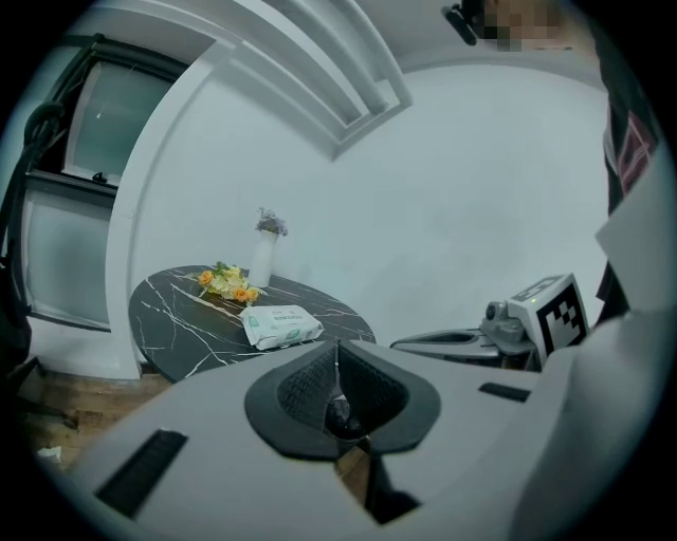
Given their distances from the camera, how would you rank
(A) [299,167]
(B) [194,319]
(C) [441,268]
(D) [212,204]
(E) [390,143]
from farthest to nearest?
(A) [299,167], (E) [390,143], (D) [212,204], (C) [441,268], (B) [194,319]

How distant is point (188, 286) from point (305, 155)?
0.96m

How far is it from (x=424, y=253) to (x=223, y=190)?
96.2 cm

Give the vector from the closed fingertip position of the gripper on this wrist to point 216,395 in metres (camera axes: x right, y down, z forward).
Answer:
(-0.055, -0.003, -0.068)

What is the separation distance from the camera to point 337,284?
86.4cm

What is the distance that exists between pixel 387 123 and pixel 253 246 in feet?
3.75

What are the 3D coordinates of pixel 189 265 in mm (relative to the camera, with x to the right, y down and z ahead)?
(-644, -3, 551)

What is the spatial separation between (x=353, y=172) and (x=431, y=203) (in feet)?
1.74

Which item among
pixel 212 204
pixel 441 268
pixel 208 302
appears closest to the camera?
pixel 208 302

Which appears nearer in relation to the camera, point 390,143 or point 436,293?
point 436,293

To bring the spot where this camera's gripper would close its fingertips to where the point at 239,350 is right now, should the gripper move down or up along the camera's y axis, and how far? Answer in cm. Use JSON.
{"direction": "down", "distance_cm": 10.8}

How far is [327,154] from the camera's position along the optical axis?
1.00 m

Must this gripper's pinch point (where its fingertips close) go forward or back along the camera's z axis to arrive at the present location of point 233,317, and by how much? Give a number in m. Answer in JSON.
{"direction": "forward", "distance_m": 0.243}

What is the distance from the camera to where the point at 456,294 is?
51.0cm

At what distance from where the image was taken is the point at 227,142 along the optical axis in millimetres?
560

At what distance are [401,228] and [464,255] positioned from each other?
29.1 cm

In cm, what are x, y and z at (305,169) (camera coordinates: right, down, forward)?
(-20.4, -62.4, 92.2)

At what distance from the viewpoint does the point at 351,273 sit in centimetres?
82.0

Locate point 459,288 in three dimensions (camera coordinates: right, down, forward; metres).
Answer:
(0.456, 0.085, 0.505)

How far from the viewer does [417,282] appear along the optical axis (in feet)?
2.01

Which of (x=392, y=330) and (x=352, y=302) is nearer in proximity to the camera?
(x=392, y=330)

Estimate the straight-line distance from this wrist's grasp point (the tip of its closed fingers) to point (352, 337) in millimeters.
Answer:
393

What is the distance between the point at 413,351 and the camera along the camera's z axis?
0.410ft

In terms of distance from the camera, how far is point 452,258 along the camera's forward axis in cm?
53.7

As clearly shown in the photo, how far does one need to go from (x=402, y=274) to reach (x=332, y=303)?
346 mm

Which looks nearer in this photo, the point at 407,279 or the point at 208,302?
the point at 208,302

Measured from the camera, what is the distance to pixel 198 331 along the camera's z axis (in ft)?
0.82
